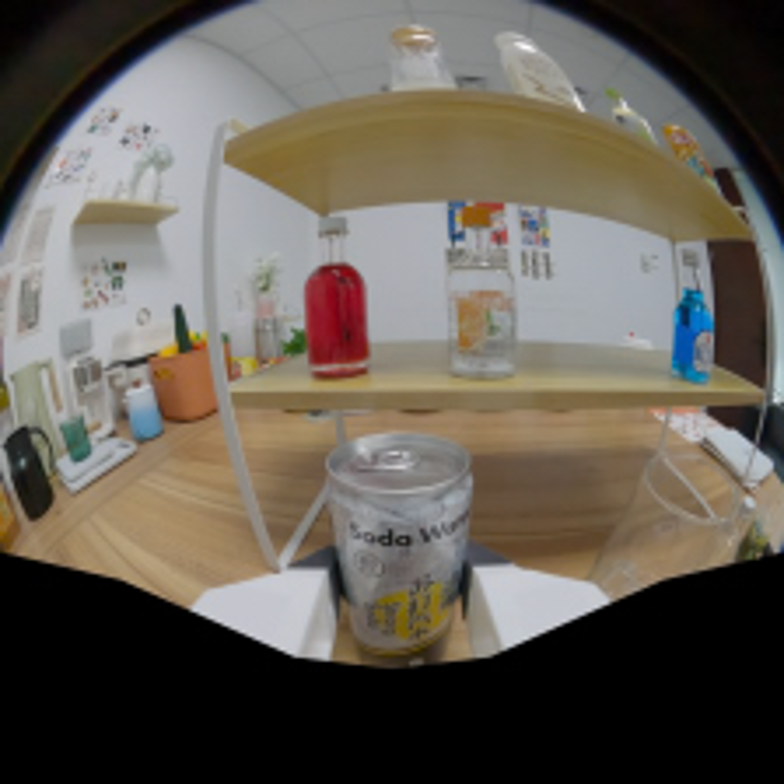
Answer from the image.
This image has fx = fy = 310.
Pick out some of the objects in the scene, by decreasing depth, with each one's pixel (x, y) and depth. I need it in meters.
- glass jar: [267, 334], 0.601 m
- orange planter box: [183, 390], 0.537 m
- red glass bottle: [334, 295], 0.163 m
- clear glass bottle: [481, 285], 0.144 m

